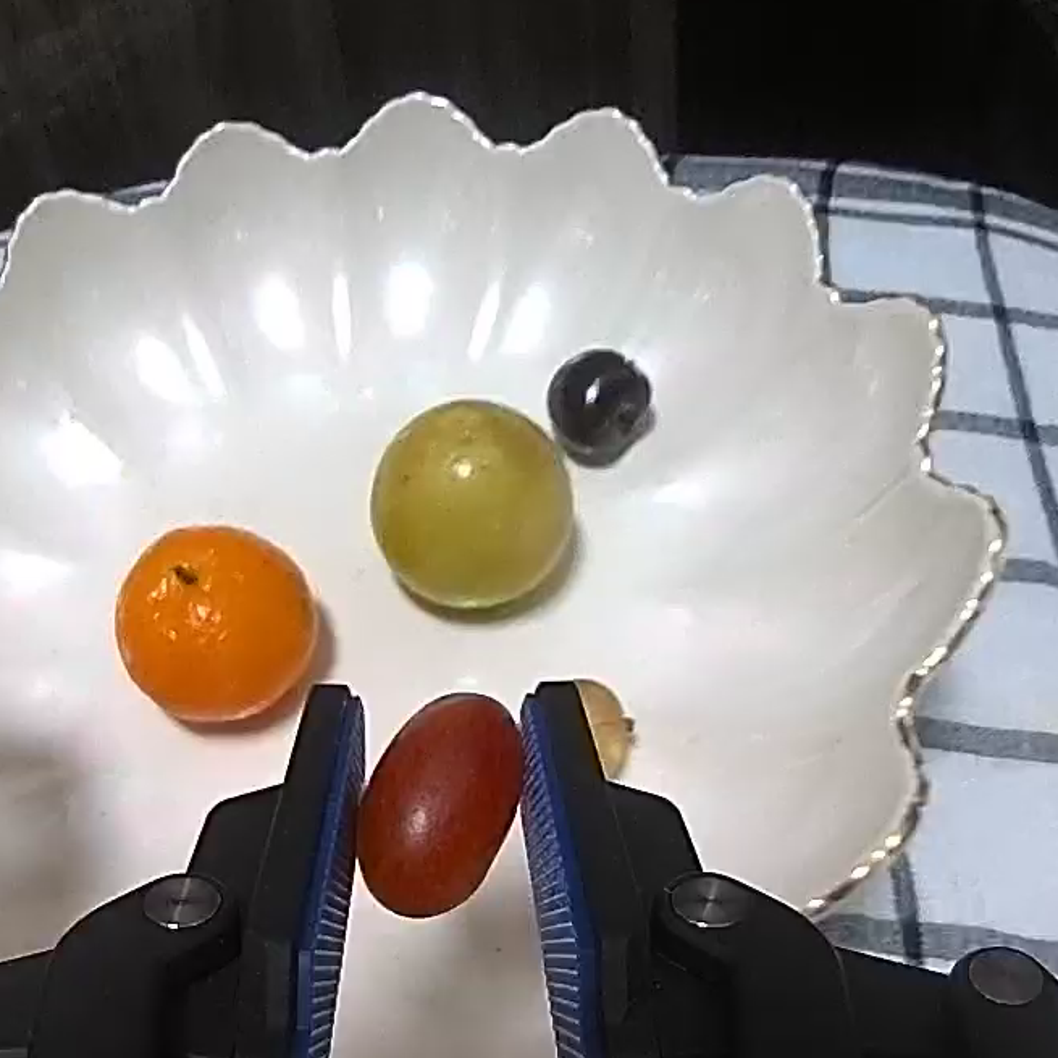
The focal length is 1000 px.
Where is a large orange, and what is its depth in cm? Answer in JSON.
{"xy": [214, 625], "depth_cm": 20.8}
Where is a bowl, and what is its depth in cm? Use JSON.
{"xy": [223, 348], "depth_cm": 30.8}
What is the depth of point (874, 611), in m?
0.186
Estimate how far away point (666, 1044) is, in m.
0.064
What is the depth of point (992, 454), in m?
0.259
